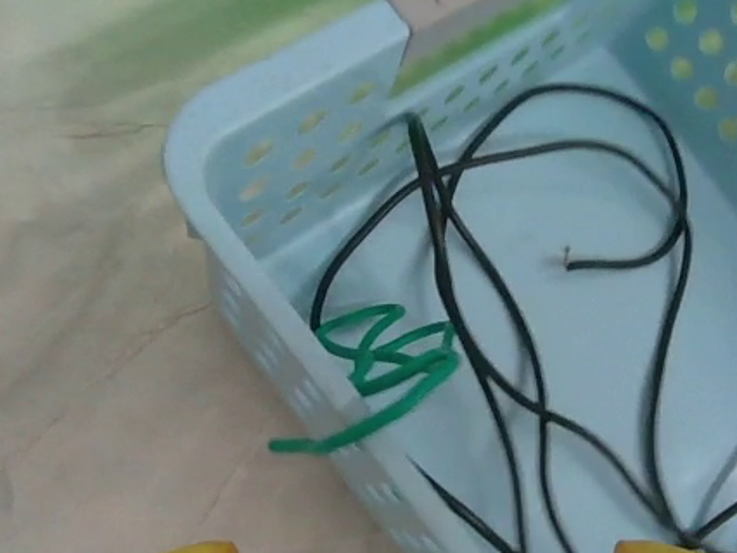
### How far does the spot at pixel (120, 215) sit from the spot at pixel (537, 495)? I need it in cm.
Approximately 15.2 cm.

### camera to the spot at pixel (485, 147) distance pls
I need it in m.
Approximately 0.246 m.

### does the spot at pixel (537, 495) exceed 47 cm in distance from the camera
No.

